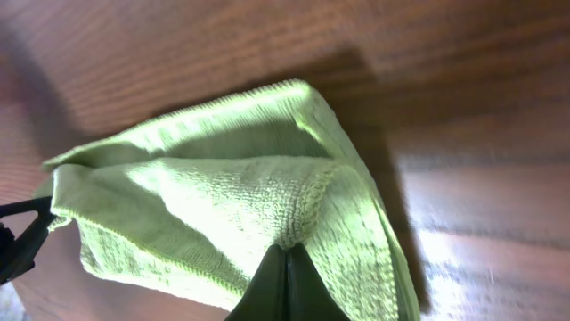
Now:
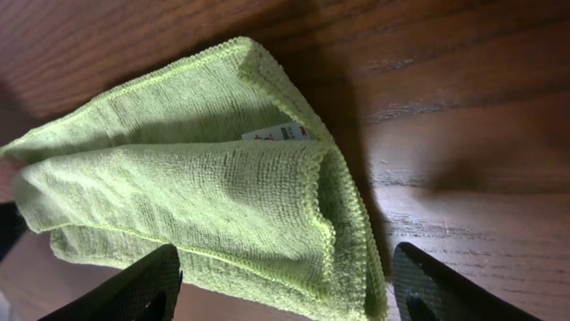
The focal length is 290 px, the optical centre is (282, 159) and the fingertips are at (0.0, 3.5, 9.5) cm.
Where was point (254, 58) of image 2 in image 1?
[310, 103]
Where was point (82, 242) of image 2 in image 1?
[107, 261]
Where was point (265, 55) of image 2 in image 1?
[321, 101]
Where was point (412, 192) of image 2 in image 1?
[457, 238]
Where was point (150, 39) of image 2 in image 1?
[203, 76]
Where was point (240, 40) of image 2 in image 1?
[297, 84]
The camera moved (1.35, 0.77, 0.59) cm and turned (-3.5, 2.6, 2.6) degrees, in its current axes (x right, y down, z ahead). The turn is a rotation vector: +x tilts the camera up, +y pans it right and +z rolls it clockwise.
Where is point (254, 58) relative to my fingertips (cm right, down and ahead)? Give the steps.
Same point in image 1: (310, 103)
Lens distortion: small
Corrected for the turn = (310, 103) rotated by (3.5, -2.6, -2.6) degrees = (294, 84)
Shift in x = 294 - 254 = 40 px
Pixels from centre = 294 - 282 = 12 px
Depth = (focal length * move right - pixels from centre * move ahead) / shift = (290 * 1.35 - 12 * 0.59) / 40 = (391.5 - 7.08) / 40 = 384.42 / 40 = 9.6 cm
Right of the camera = (x - centre x) * depth / focal length = (254 - 282) * 9.6 / 290 = -0.9 cm
Down from the camera = (y - centre y) * depth / focal length = (58 - 159) * 9.6 / 290 = -3.3 cm
From the fingertips = (right, down, depth) - fingertips = (-0.9, -3.3, 9.6) - (0.0, 3.5, 9.5) = (-0.9, -6.8, 0.1) cm
Between the fingers? no
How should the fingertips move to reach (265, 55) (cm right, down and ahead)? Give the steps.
Same point in image 1: (321, 101)
Lens distortion: small
Corrected for the turn = (321, 101) rotated by (3.5, -2.6, -2.6) degrees = (305, 81)
Shift in x = 305 - 265 = 40 px
Pixels from centre = 305 - 282 = 23 px
Depth = (focal length * move right - pixels from centre * move ahead) / shift = (290 * 1.35 - 23 * 0.59) / 40 = (391.5 - 13.57) / 40 = 377.93 / 40 = 9.4 cm
Right of the camera = (x - centre x) * depth / focal length = (265 - 282) * 9.4 / 290 = -0.6 cm
Down from the camera = (y - centre y) * depth / focal length = (55 - 159) * 9.4 / 290 = -3.4 cm
From the fingertips = (right, down, depth) - fingertips = (-0.6, -3.4, 9.4) - (0.0, 3.5, 9.5) = (-0.6, -6.9, -0.1) cm
Between the fingers? no
